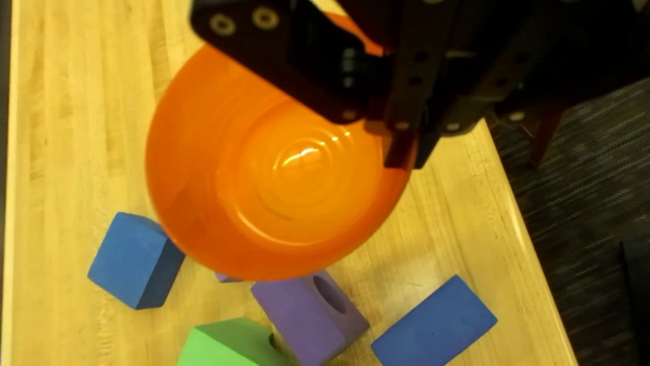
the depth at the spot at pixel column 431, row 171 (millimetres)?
The depth is 396 mm.

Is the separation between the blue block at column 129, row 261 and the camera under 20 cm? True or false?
False.

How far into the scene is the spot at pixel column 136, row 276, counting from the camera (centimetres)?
Somewhere near 41.9 cm.

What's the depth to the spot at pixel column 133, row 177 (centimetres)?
It's about 49.2 cm away.

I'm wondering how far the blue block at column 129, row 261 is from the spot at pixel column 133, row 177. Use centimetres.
12.2 cm or so.

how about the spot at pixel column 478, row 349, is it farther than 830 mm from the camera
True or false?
False.

